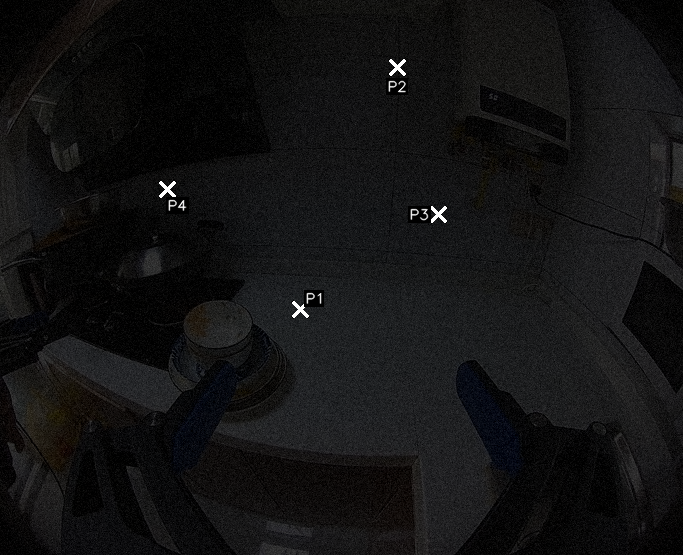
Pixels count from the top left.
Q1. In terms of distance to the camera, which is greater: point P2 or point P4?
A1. point P4

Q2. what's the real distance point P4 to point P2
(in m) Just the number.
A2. 0.810

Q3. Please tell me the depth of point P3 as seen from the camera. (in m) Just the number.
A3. 0.705

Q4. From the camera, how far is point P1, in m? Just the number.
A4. 0.634

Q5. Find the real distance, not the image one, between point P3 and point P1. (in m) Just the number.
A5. 0.469

